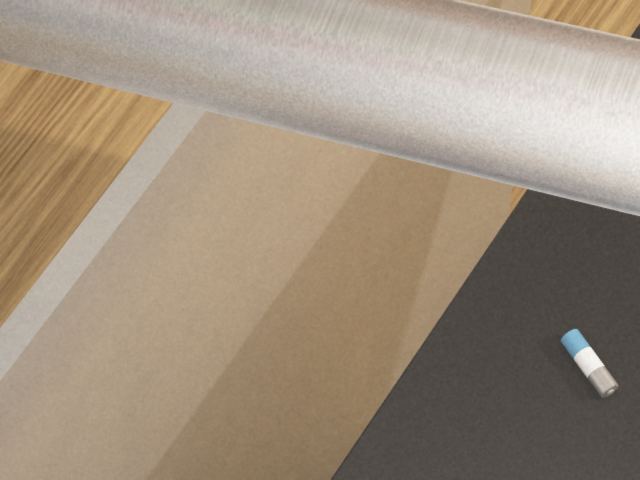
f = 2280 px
Tell me the distance between the camera and the spot at pixel (537, 15).
Answer: About 256 cm.
What depth would a depth sensor at the camera report for the battery near (589, 363)?
Answer: I'd estimate 156 cm.
I want to know how far the spot at pixel (265, 121) is from the camera.
Answer: That's 101 cm.
Is the separation between the spot at pixel (600, 364) and the camera under 200 cm? True or false?
Answer: True
